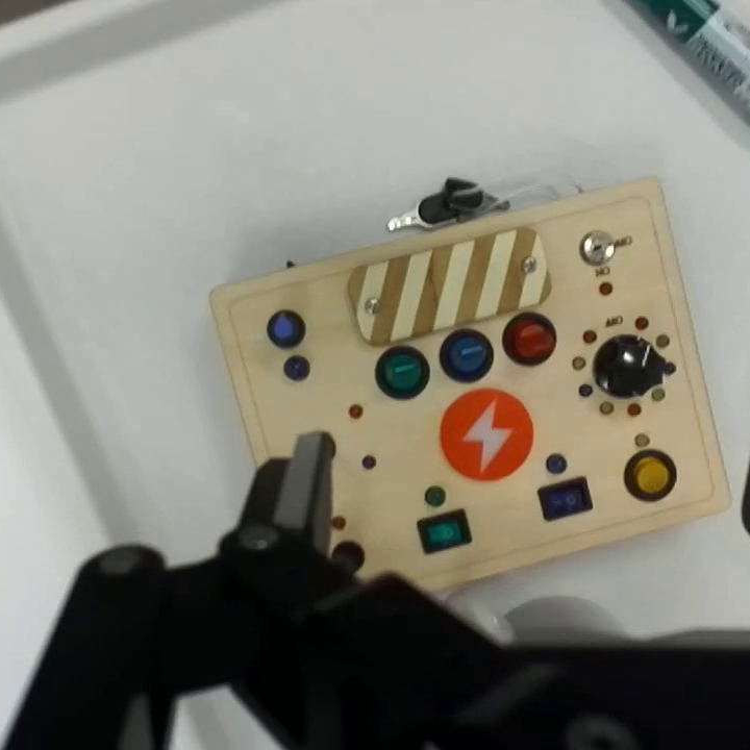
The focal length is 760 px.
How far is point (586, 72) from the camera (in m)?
0.340
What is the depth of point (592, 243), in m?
0.311
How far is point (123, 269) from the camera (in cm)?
33.8
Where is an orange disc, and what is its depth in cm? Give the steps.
Location: (485, 420)
Edge pixels: (440, 434), (532, 434)
Size in pixels = 532 - 440 = 92 px
Real size ≈ 3.8 cm
Distance = focal length · real size / size in pixels = 760 · 3.8 / 92 = 31.4 cm
